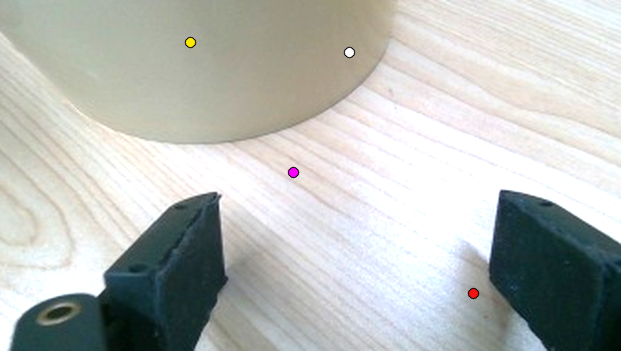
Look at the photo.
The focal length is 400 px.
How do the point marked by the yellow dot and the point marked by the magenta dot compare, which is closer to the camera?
The point marked by the yellow dot.
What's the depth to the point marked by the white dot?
119 millimetres.
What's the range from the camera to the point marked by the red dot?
99 millimetres.
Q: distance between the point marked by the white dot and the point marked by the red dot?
76 millimetres.
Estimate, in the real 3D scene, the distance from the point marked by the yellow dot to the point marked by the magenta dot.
46 millimetres.
